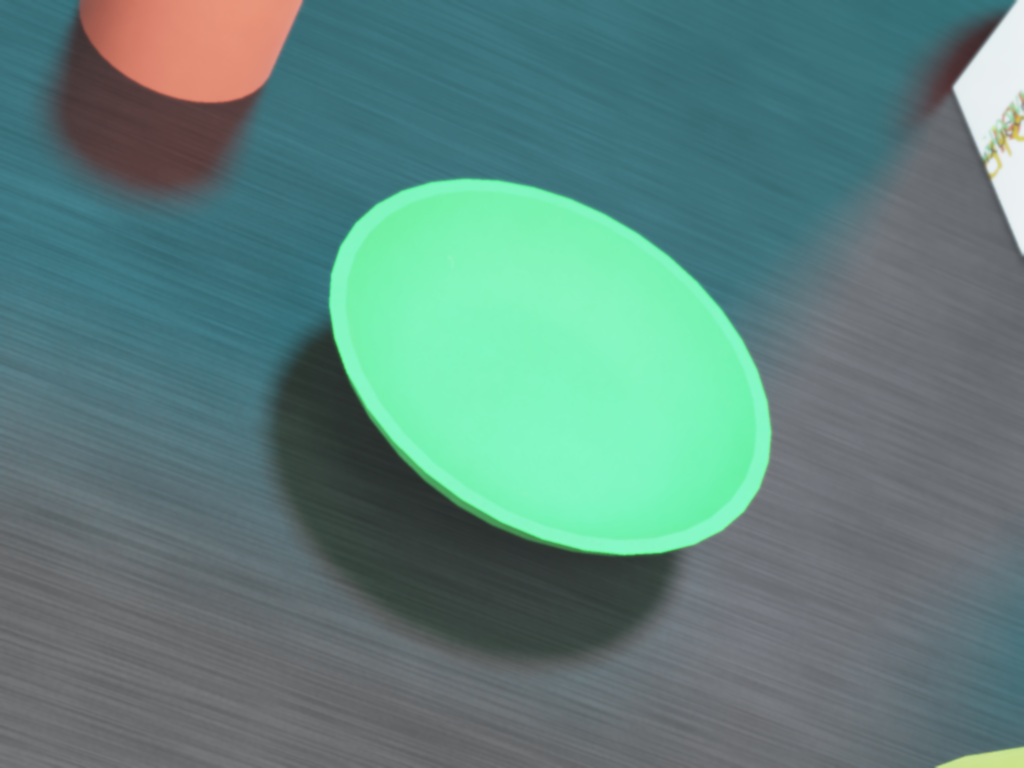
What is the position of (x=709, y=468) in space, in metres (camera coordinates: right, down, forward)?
(0.039, 0.017, 0.416)

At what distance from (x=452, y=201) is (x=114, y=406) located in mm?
87

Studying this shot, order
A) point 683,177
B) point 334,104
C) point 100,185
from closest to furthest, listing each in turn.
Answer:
point 100,185, point 334,104, point 683,177

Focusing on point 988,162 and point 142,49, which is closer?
point 142,49

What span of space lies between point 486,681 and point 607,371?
0.279 ft

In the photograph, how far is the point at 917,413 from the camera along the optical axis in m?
0.47

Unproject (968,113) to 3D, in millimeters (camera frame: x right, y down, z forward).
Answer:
(122, -72, 561)

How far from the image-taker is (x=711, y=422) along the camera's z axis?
42.5 cm

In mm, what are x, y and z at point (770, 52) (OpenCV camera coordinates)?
(67, -86, 545)

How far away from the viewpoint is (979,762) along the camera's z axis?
21.6 centimetres

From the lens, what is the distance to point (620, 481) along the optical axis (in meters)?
0.41

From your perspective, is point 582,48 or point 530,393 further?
point 582,48

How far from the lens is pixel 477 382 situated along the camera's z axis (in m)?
0.42

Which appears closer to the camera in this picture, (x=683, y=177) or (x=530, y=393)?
(x=530, y=393)

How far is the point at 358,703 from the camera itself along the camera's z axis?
35.9 centimetres

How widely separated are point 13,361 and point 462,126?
0.14 metres

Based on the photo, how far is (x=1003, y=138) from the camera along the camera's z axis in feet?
1.79

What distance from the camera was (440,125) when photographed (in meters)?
0.47

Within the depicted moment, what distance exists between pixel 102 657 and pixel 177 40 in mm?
142

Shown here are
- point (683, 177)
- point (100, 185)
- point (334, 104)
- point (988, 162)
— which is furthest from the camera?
point (988, 162)

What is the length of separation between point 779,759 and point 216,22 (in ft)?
0.60

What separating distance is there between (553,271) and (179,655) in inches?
5.09

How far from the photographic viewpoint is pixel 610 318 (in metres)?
0.44
